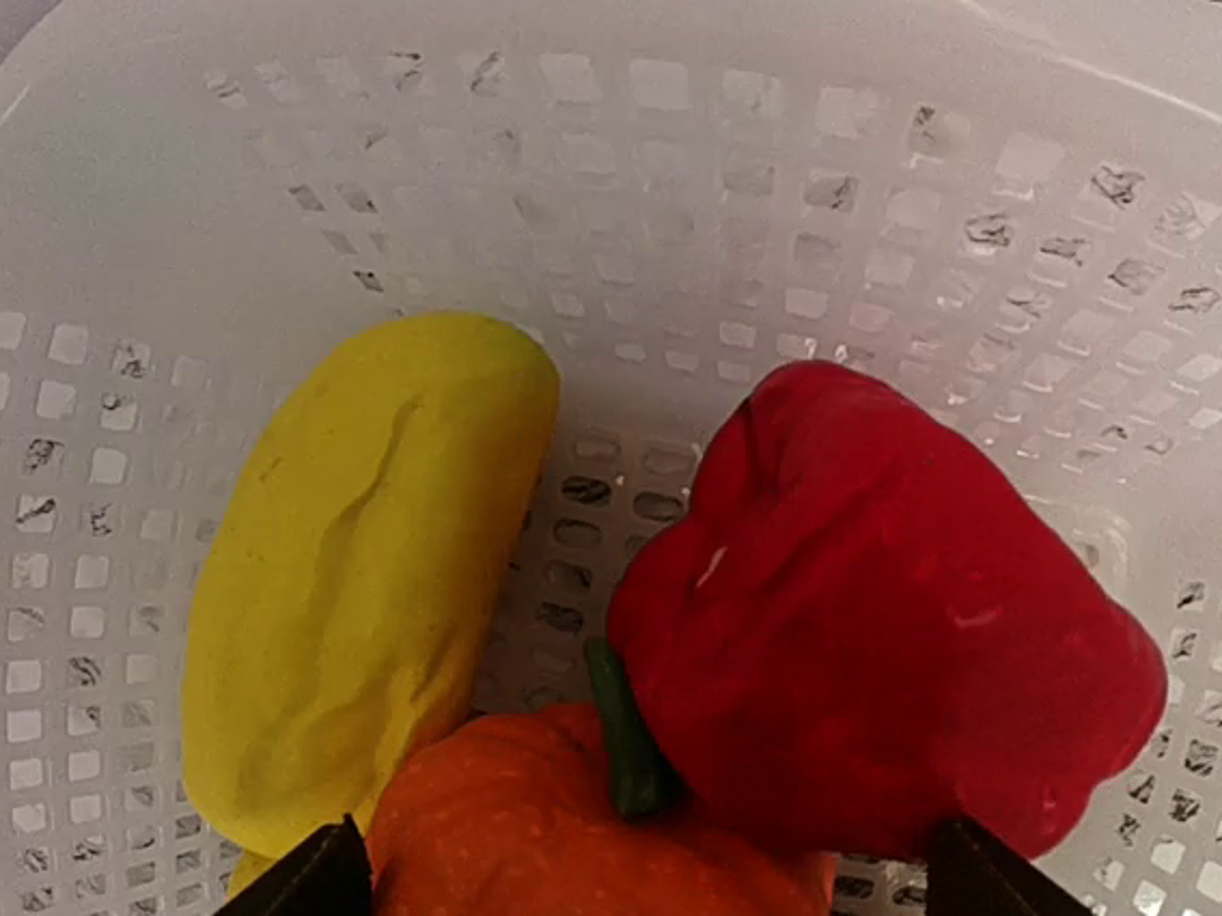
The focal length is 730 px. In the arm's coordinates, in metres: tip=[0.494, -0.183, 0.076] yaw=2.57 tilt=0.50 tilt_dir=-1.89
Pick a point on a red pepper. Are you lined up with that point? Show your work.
Red pepper: pixel (871, 654)
Where the gripper would land: (645, 869)
Gap right in the picture ≈ 0.029 m
Gap up in the picture ≈ 0.032 m
Picture right, in the arm's axes = (cos(yaw), sin(yaw)) = (cos(2.57), sin(2.57)) = (-0.841, 0.541)
Picture up, in the arm's axes = (-sin(yaw), cos(yaw)) = (-0.541, -0.841)
Move = gap right × picture right + gap up × picture up = 0.029 × (-0.841, 0.541) + 0.032 × (-0.541, -0.841) = (-0.042, -0.011) m
Target = tip + move = (0.494, -0.183) + (-0.042, -0.011) = (0.452, -0.194) m
Length of the move = √((-0.042)² + (-0.011)²) = 0.043 m
Lined up (within 0.02 m)? 0.043 ≥ 0.02, so no
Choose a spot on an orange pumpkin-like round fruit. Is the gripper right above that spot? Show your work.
Orange pumpkin-like round fruit: pixel (518, 886)
Where the gripper would land: (645, 869)
Gap right in the picture ≈ -0.015 m
Gap up in the picture ≈ 0.001 m
Picture right, in the arm's axes = (cos(yaw), sin(yaw)) = (cos(2.57), sin(2.57)) = (-0.841, 0.541)
Picture up, in the arm's axes = (-sin(yaw), cos(yaw)) = (-0.541, -0.841)
Move = gap right × picture right + gap up × picture up = -0.015 × (-0.841, 0.541) + 0.001 × (-0.541, -0.841) = (0.012, -0.009) m
Target = tip + move = (0.494, -0.183) + (0.012, -0.009) = (0.506, -0.192) m
Length of the move = √(0.012² + (-0.009)²) = 0.015 m
Lined up (within 0.02 m)? 0.015 < 0.02, so yes
